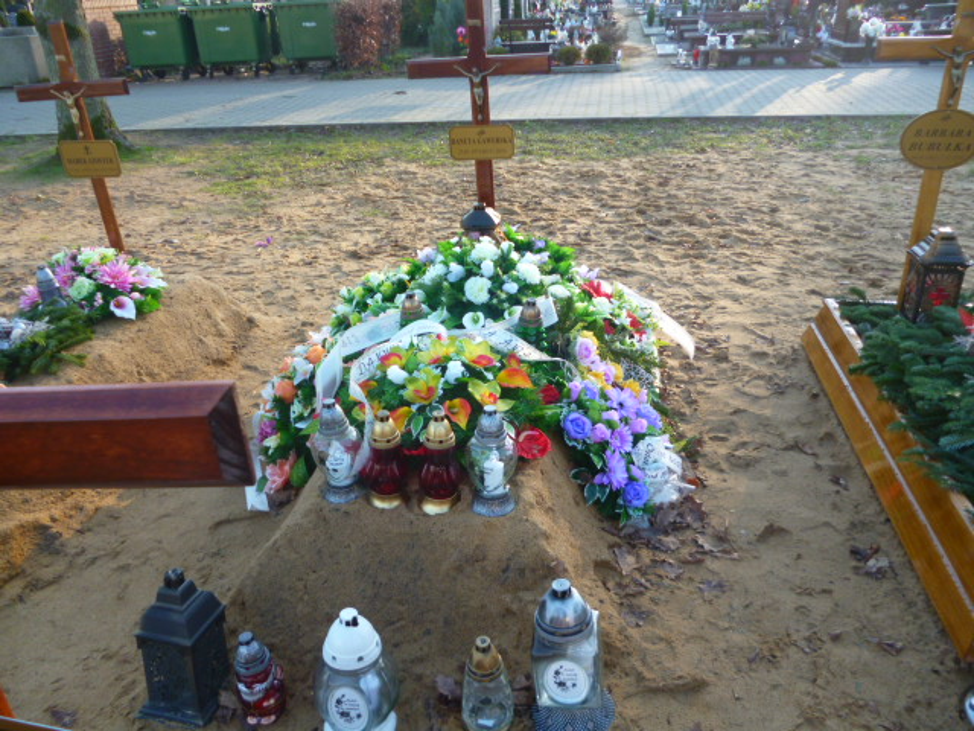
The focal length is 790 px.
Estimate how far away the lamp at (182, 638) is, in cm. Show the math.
Edge pixels: (178, 568), (186, 726)
Actual span ~ 30.2 cm
Span in pixels = sqrt((186 - 178)**2 + (726 - 568)**2) = 158 px
Distance from the camera = focal length * actual span / span in pixels = 790 * 30.2 / 158 = 151.0 cm
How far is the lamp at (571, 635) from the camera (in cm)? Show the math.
Edge pixels: (561, 577), (567, 708)
Actual span ~ 24.5 cm
Span in pixels = sqrt((567 - 561)**2 + (708 - 577)**2) = 131 px
Distance from the camera = focal length * actual span / span in pixels = 790 * 24.5 / 131 = 147.7 cm
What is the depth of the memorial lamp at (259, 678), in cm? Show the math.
Edge pixels: (251, 631), (264, 725)
Actual span ~ 18.0 cm
Span in pixels = sqrt((264 - 251)**2 + (725 - 631)**2) = 95 px
Distance from the camera = focal length * actual span / span in pixels = 790 * 18.0 / 95 = 149.7 cm
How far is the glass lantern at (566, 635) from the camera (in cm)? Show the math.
Edge pixels: (564, 578), (567, 707)
Actual span ~ 24.2 cm
Span in pixels = sqrt((567 - 564)**2 + (707 - 578)**2) = 129 px
Distance from the camera = focal length * actual span / span in pixels = 790 * 24.2 / 129 = 148.2 cm
